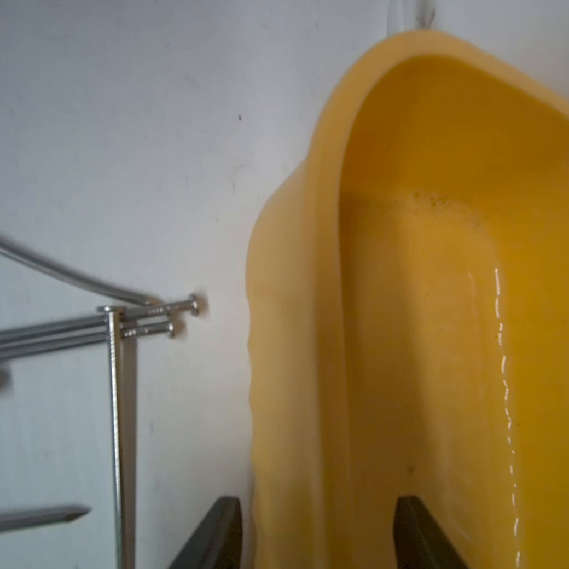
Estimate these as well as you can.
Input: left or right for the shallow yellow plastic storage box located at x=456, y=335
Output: Right.
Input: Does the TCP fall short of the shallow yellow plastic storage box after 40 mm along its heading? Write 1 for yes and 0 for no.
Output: 1
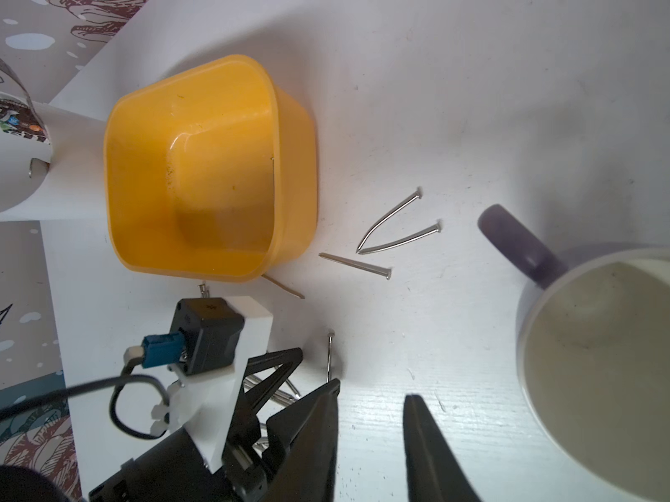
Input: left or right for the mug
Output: Right.
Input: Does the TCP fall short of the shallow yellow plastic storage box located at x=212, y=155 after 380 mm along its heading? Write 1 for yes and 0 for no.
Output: 0
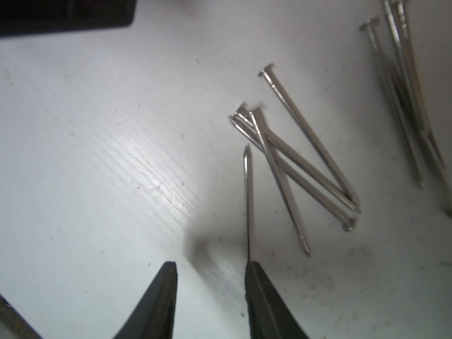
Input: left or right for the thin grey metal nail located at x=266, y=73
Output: Right.
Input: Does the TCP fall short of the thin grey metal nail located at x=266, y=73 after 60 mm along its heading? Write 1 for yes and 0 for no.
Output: 0
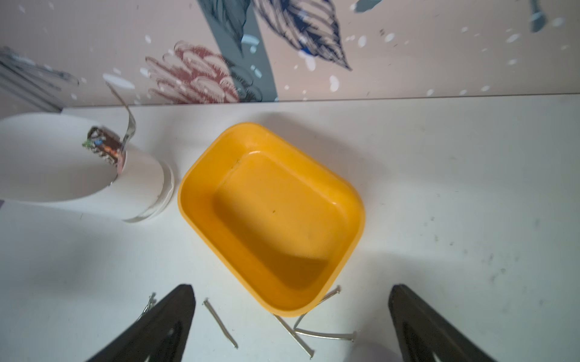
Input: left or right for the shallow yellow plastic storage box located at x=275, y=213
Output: Left.
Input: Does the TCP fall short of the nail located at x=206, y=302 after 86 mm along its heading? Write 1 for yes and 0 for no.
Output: 1
